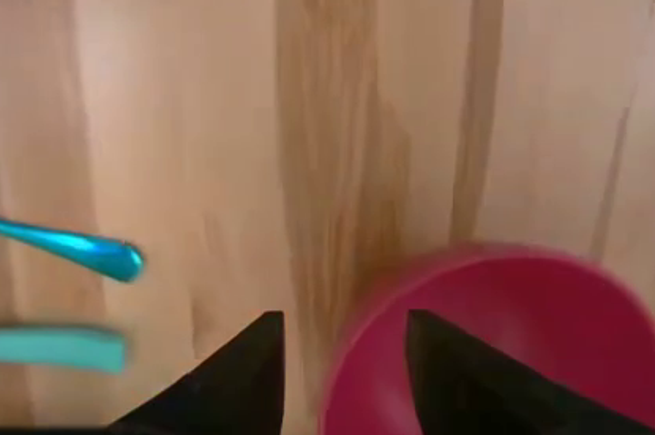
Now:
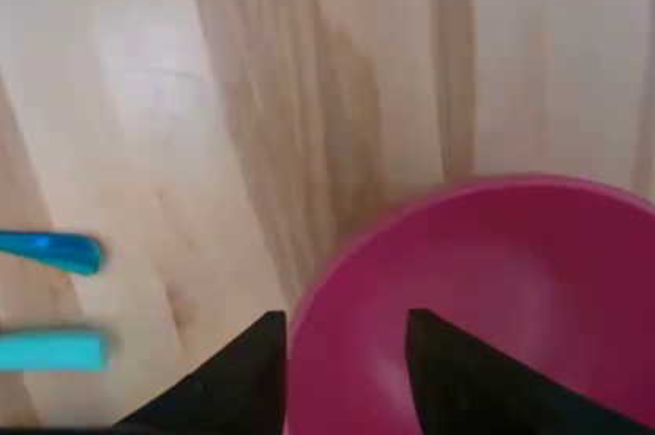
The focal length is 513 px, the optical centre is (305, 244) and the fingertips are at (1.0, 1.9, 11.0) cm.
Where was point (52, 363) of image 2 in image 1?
[66, 362]
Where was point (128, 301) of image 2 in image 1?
[153, 311]
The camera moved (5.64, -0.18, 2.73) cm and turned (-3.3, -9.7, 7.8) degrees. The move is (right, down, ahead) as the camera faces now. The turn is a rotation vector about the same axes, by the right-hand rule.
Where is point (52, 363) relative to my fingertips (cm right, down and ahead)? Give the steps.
Same point in image 1: (66, 362)
Lens distortion: small
With the camera's turn undone = (66, 362) rotated by (3.3, 9.7, -7.8) degrees = (181, 349)
Shift in x = 181 - 52 = 129 px
Pixels from centre = 181 - 305 = -124 px
Depth = (focal length * move right - pixels from centre * move ahead) / shift = (513 * 5.64 - (-124) * 2.73) / 129 = (2893.32 - (-338.52)) / 129 = 3231.84 / 129 = 25.1 cm
Right of the camera = (x - centre x) * depth / focal length = (52 - 305) * 25.1 / 513 = -12.4 cm
Down from the camera = (y - centre y) * depth / focal length = (363 - 244) * 25.1 / 513 = 5.8 cm
From the fingertips = (right, down, depth) - fingertips = (-12.4, 5.8, 25.1) - (1.0, 1.9, 11.0) = (-13.4, 3.9, 14.1) cm
Between the fingers? no
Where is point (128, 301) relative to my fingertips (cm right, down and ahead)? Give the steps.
Same point in image 1: (153, 311)
Lens distortion: small
With the camera's turn undone = (153, 311) rotated by (3.3, 9.7, -7.8) degrees = (252, 293)
Shift in x = 252 - 128 = 124 px
Pixels from centre = 252 - 305 = -53 px
Depth = (focal length * move right - pixels from centre * move ahead) / shift = (513 * 5.64 - (-53) * 2.73) / 124 = (2893.32 - (-144.69)) / 124 = 3038.01 / 124 = 24.5 cm
Right of the camera = (x - centre x) * depth / focal length = (128 - 305) * 24.5 / 513 = -8.5 cm
Down from the camera = (y - centre y) * depth / focal length = (301 - 244) * 24.5 / 513 = 2.7 cm
From the fingertips = (right, down, depth) - fingertips = (-8.5, 2.7, 24.5) - (1.0, 1.9, 11.0) = (-9.5, 0.8, 13.5) cm
Between the fingers? no
